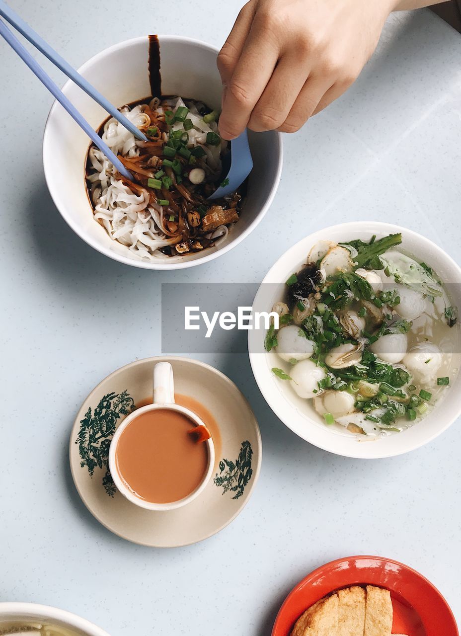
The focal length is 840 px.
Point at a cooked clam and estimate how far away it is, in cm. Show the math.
Pixel: (344, 356)
Edge pixels: (325, 362), (362, 349)
Span in pixels = sqrt((362 - 325)^2 + (362 - 349)^2) = 39 px
True span: about 2.9 cm
Depth = focal length * true span / span in pixels = 840 * 2.9 / 39 = 62.5 cm
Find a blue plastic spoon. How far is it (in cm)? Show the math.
Pixel: (235, 167)
Edge pixels: (219, 198), (247, 131)
Span in pixels = sqrt((247 - 219)^2 + (198 - 131)^2) = 73 px
True span: about 5.0 cm
Depth = focal length * true span / span in pixels = 840 * 5.0 / 73 = 57.5 cm
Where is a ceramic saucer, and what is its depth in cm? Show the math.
Pixel: (224, 434)
Edge pixels: (71, 459), (260, 445)
Span in pixels = sqrt((260 - 71)^2 + (459 - 445)^2) = 190 px
True span: about 14.0 cm
Depth = focal length * true span / span in pixels = 840 * 14.0 / 190 = 61.9 cm
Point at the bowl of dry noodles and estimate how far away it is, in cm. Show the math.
Pixel: (158, 161)
Edge pixels: (110, 49), (199, 263)
Span in pixels = sqrt((199 - 110)^2 + (263 - 49)^2) = 232 px
True span: about 16.5 cm
Depth = focal length * true span / span in pixels = 840 * 16.5 / 232 = 59.7 cm
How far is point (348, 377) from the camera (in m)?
0.61
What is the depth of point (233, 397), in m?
0.62
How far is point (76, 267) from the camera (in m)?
0.64
